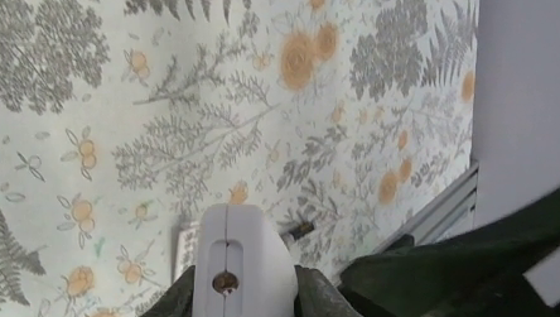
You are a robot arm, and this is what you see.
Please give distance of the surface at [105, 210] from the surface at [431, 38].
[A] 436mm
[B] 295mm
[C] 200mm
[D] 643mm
A
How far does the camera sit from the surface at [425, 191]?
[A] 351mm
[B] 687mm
B
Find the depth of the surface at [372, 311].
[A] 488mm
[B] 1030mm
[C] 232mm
C
